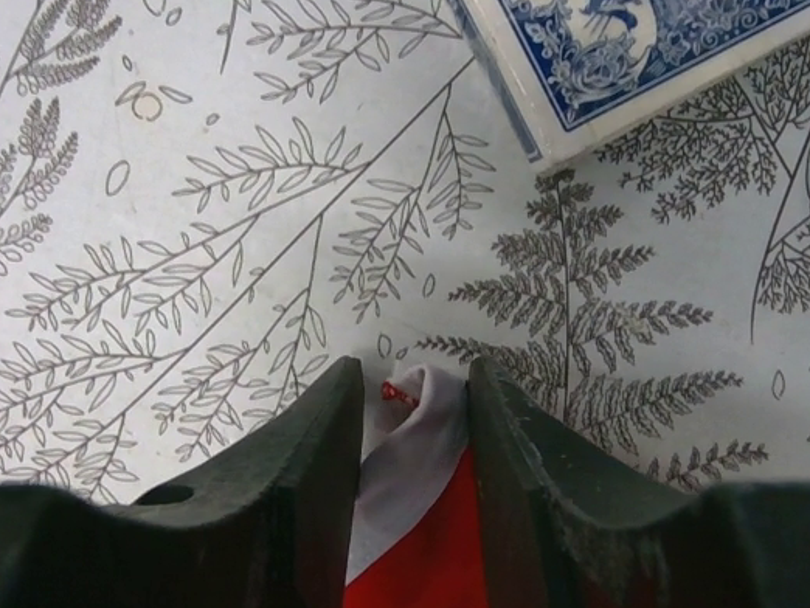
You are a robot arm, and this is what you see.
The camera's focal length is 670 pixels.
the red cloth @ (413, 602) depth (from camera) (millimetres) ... 153
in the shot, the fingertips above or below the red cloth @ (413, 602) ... above
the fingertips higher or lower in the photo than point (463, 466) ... higher
